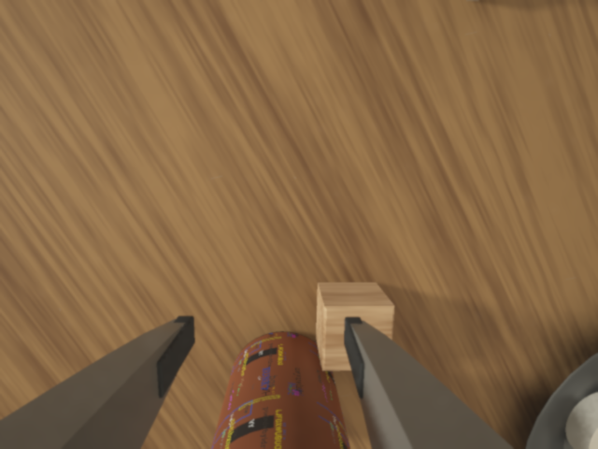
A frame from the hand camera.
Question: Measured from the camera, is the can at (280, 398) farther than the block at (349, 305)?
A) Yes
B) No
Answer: B

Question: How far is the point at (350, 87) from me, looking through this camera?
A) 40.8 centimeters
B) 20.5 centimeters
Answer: B

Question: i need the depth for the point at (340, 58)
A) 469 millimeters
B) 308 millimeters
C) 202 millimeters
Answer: C

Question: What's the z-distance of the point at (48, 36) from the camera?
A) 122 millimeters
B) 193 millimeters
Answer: B

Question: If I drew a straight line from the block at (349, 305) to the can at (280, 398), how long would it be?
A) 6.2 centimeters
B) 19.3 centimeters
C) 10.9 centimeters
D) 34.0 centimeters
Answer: A

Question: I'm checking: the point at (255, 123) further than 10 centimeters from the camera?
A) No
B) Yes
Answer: B

